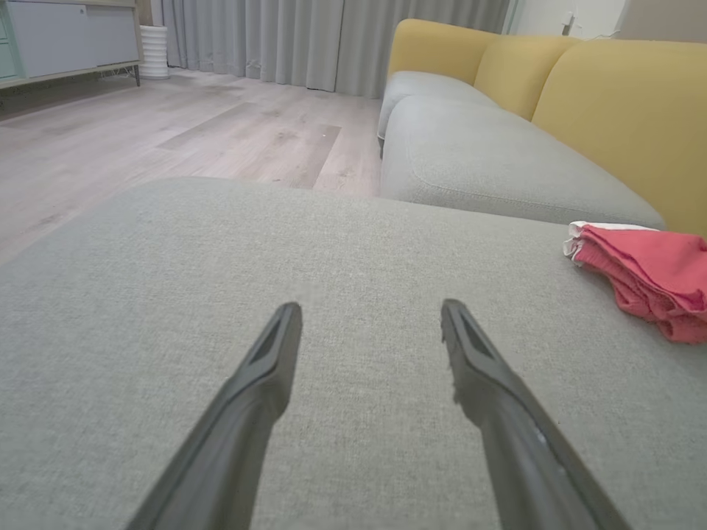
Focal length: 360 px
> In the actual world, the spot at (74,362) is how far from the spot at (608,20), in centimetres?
229.2 centimetres.
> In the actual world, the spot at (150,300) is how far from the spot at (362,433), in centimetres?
17.9 centimetres.
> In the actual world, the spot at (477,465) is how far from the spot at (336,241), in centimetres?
23.1 centimetres.
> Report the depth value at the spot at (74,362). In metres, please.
0.217 metres.
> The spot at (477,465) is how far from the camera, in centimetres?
18.6 centimetres.
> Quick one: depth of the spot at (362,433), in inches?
7.7 inches.
